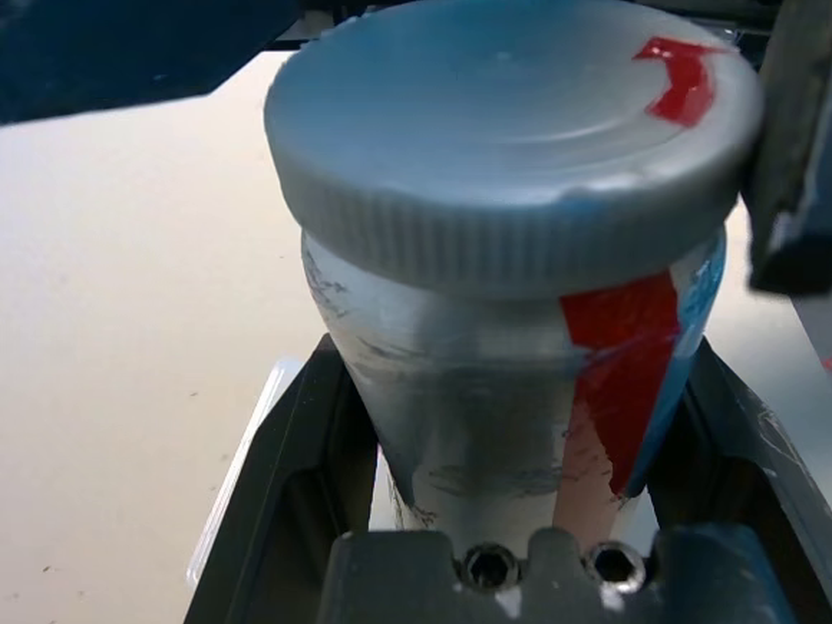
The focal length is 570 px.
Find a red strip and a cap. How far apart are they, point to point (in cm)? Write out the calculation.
Red strip: at (683, 104), depth ≈ 5.9 cm
Cap: at (511, 142), depth ≈ 5.7 cm
Difference across the image ≈ 1.9 cm
Depth difference = 5.9 - 5.7 = 0.2 cm
Distance = √(difference across the image² + depth difference²) = √(1.9² + 0.2²) = 1.9 cm
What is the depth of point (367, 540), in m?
0.07
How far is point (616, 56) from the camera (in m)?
0.07
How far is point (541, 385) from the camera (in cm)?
6.7
